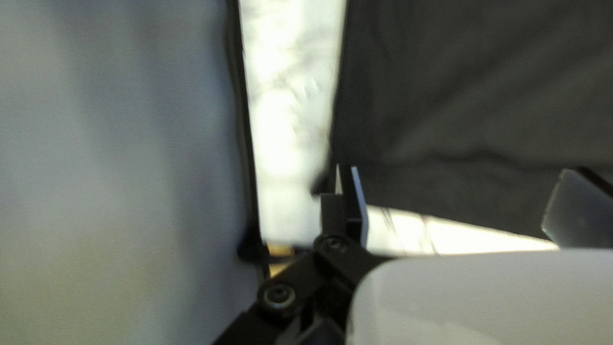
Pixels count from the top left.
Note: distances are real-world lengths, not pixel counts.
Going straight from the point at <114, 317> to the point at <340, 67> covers 36.3 cm.
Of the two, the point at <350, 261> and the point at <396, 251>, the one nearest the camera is the point at <350, 261>.
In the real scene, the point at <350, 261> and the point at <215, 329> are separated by 48.0 cm, point to point.
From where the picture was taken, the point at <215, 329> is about 51.4 cm away.
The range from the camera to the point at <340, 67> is 43.9 cm.
